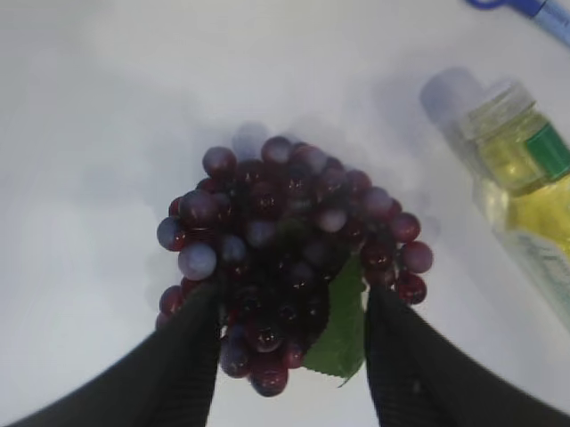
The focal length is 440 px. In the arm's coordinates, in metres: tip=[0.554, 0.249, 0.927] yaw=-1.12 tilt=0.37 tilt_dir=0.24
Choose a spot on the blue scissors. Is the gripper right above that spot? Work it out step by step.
Blue scissors: pixel (550, 15)
Where the gripper would land: (273, 258)
Error right in the picture ~ 0.182 m
Error up in the picture ~ 0.152 m
Picture right, in the arm's axes = (cos(yaw), sin(yaw)) = (cos(-1.12), sin(-1.12)) = (0.436, -0.900)
Picture up, in the arm's axes = (-sin(yaw), cos(yaw)) = (0.900, 0.436)
Move = error right * picture right + error up * picture up = 0.182 * (0.436, -0.900) + 0.152 * (0.900, 0.436) = (0.216, -0.098) m
New position = tip + move = (0.554, 0.249) + (0.216, -0.098) = (0.770, 0.151) m
Length of the move = sqrt(0.216**2 + (-0.098)**2) = 0.237 m
Lined up (within 0.02 m)? 0.237 >= 0.02, so no
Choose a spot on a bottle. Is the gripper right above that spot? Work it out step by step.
Bottle: pixel (523, 177)
Where the gripper would land: (273, 258)
Error right in the picture ~ 0.141 m
Error up in the picture ~ 0.044 m
Picture right, in the arm's axes = (cos(yaw), sin(yaw)) = (cos(-1.12), sin(-1.12)) = (0.436, -0.900)
Picture up, in the arm's axes = (-sin(yaw), cos(yaw)) = (0.900, 0.436)
Move = error right * picture right + error up * picture up = 0.141 * (0.436, -0.900) + 0.044 * (0.900, 0.436) = (0.101, -0.108) m
New position = tip + move = (0.554, 0.249) + (0.101, -0.108) = (0.655, 0.141) m
Length of the move = sqrt(0.101**2 + (-0.108)**2) = 0.148 m
Lined up (within 0.02 m)? 0.148 >= 0.02, so no
